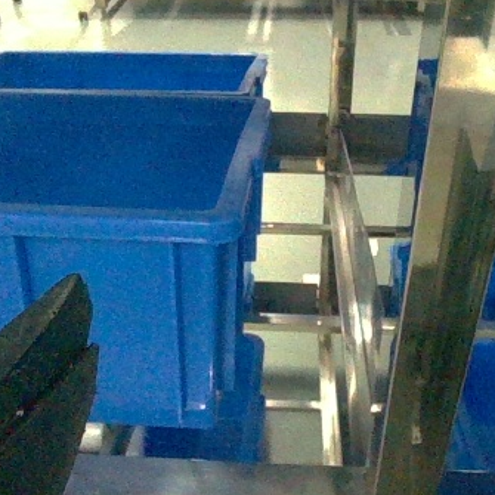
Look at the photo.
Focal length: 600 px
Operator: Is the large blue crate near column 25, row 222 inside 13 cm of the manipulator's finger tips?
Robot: No.
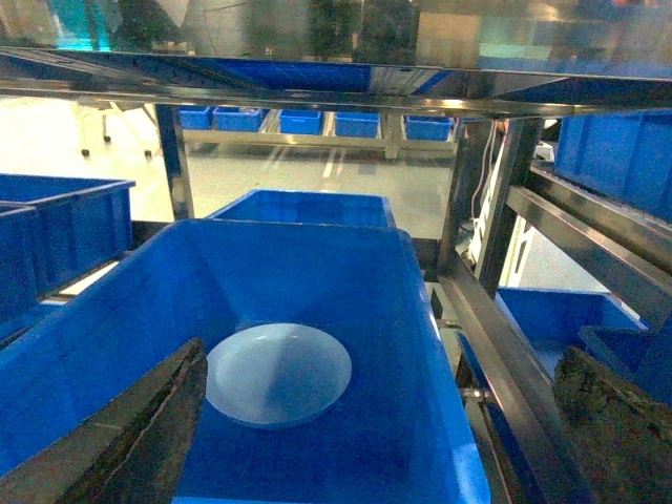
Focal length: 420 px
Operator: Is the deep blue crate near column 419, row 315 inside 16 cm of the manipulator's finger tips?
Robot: No.
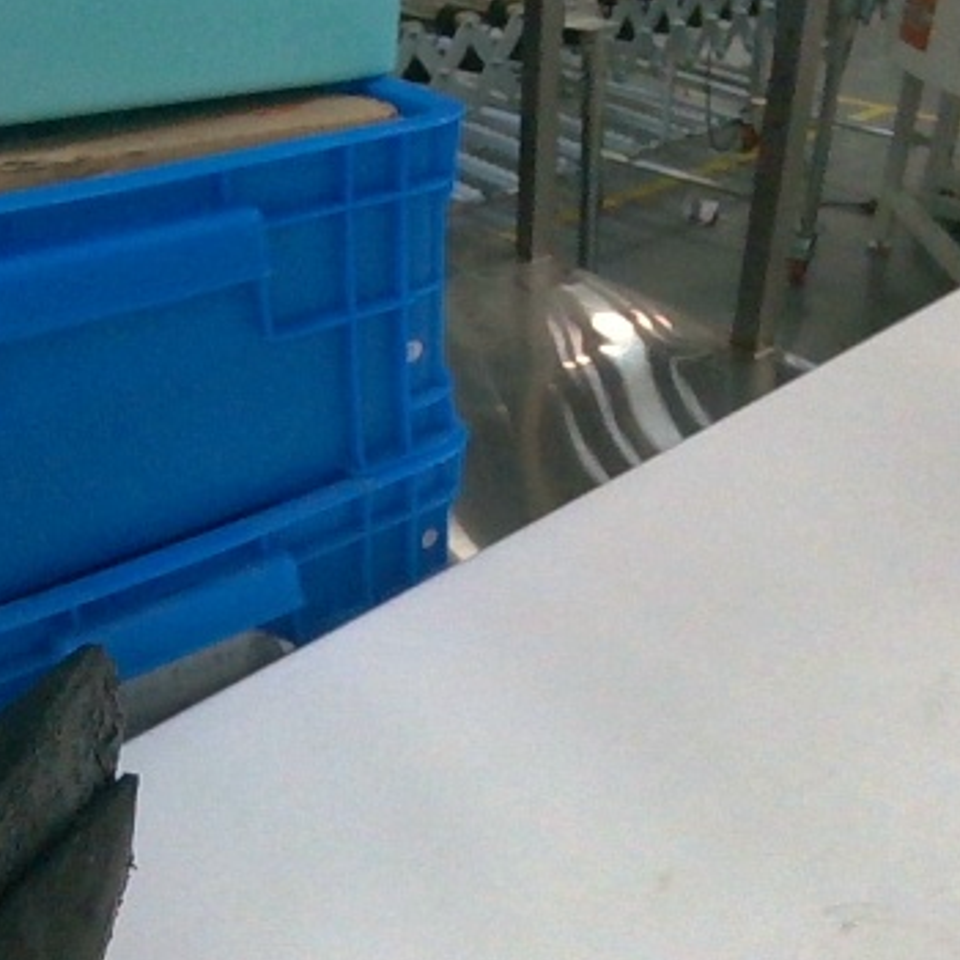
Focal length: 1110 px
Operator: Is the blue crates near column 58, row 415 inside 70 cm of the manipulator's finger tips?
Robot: Yes.
